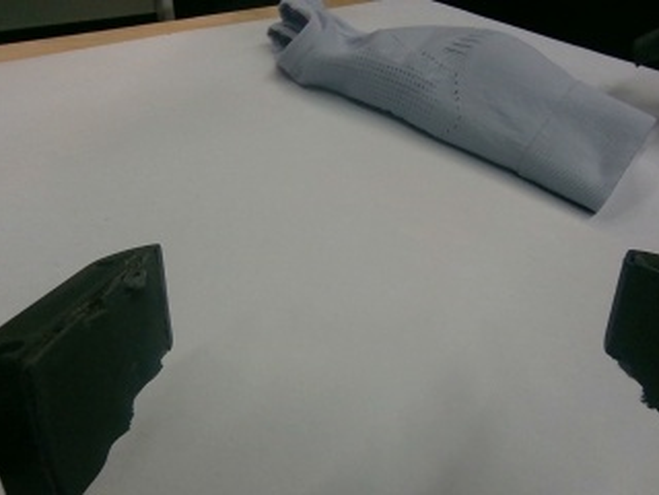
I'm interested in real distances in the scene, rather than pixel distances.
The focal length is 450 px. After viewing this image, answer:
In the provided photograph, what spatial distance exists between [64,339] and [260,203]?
0.612 ft

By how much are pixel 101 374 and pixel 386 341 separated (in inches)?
5.05

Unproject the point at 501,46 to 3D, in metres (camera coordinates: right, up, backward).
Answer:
(0.119, 0.139, -0.305)

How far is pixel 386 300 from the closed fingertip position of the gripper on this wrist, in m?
0.089

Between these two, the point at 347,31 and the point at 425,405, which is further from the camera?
the point at 347,31

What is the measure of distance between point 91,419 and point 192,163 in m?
0.219

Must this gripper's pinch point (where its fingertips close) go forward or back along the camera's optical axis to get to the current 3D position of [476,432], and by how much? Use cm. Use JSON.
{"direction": "forward", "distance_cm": 4.3}

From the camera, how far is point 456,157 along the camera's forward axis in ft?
0.993

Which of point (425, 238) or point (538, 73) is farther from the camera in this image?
point (538, 73)

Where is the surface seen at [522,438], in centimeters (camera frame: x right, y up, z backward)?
(6.8, -6.8, -15.5)

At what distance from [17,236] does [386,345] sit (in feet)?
0.577

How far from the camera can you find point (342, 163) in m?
0.284

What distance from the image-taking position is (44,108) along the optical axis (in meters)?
0.303

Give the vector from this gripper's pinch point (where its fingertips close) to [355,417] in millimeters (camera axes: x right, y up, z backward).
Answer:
(-5, -52, -44)

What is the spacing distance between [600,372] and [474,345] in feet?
0.171

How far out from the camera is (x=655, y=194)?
0.290m

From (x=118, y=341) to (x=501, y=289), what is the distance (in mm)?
180

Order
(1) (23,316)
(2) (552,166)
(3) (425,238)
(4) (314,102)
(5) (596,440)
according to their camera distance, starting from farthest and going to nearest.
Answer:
(4) (314,102), (2) (552,166), (3) (425,238), (5) (596,440), (1) (23,316)

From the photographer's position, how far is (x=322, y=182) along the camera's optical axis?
10.47 inches

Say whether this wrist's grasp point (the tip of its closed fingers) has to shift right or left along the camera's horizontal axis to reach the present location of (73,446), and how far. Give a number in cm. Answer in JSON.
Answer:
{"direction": "left", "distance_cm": 5.1}

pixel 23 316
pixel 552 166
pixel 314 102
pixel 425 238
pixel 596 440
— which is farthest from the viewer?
pixel 314 102

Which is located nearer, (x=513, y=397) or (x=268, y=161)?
(x=513, y=397)

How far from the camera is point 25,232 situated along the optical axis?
0.214 metres

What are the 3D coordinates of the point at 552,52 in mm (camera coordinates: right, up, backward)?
(263, 229, -514)

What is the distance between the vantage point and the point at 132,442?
145 millimetres

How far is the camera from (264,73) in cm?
38.2

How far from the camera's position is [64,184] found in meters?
0.243
